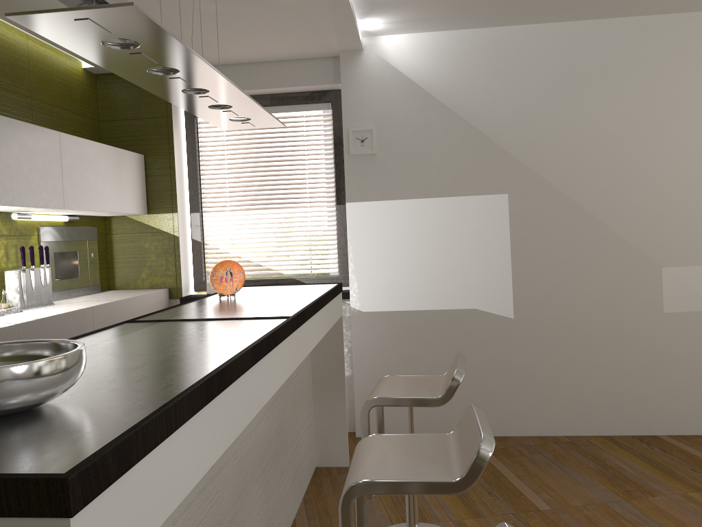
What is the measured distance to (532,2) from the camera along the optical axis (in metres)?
3.61

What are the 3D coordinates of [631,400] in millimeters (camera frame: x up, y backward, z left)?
(-914, -4062, -1875)

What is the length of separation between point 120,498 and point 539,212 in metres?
3.60

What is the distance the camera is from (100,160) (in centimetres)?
380

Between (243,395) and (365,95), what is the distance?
118 inches

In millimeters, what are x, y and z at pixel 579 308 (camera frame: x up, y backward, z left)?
(-300, -4067, -1529)

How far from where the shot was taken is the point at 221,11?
331 centimetres

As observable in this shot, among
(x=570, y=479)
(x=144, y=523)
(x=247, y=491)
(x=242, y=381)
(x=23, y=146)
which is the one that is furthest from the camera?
(x=570, y=479)

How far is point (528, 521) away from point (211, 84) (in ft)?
8.05

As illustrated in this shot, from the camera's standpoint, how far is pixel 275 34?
3.73m

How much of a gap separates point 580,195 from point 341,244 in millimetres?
1685

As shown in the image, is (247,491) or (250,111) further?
(250,111)

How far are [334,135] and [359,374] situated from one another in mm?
1729

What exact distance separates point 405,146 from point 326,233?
2.91 feet

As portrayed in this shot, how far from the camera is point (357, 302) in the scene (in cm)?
422

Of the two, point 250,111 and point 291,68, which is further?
point 291,68

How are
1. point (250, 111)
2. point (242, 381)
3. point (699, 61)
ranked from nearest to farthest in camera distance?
1. point (242, 381)
2. point (250, 111)
3. point (699, 61)

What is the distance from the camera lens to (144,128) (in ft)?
14.5

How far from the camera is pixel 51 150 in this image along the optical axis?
3.29 meters

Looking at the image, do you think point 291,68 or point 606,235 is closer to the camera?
point 606,235

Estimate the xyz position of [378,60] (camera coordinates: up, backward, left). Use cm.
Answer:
(137, -412, -18)

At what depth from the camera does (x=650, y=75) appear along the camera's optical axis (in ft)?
12.9

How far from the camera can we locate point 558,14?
12.6 feet
